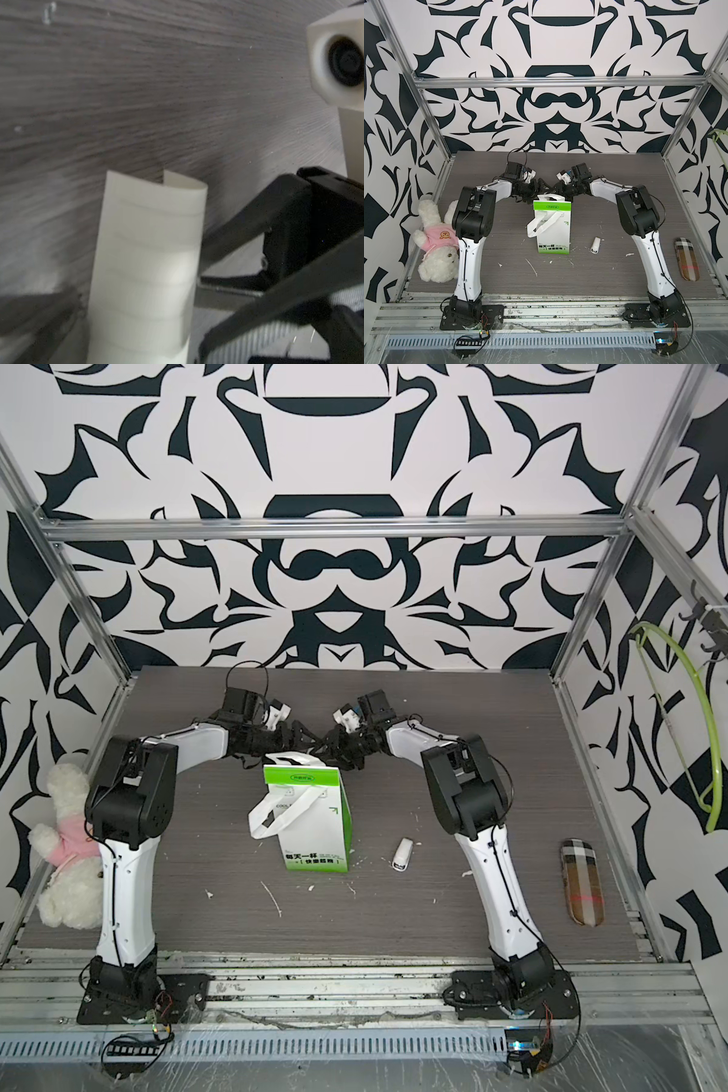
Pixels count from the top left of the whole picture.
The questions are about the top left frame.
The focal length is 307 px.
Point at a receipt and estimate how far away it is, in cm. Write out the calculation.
Position in the image: (142, 305)
Endpoints: (88, 298), (191, 312)
Span in pixels = √((191 − 88)² + (312 − 298)²) = 104 px
True span ≈ 3.4 cm
Depth = focal length × true span / span in pixels = 307 × 3.4 / 104 = 10.0 cm
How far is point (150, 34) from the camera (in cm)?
10.6
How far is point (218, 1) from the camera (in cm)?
13.8
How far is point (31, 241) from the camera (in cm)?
8.1
